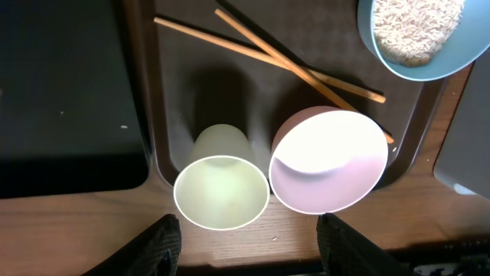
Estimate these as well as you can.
Operator: Is the rice less than 60 cm from the gripper's fingertips? (Y/N)
Robot: Y
Operator: How far must I push the gripper forward so the fingertips line up with the shallow black tray near (211,87)?
Robot: 17.2 cm
Operator: Need the left-right offset of the shallow black tray near (211,87) wrt the fingertips.
Robot: 3.4 cm to the left
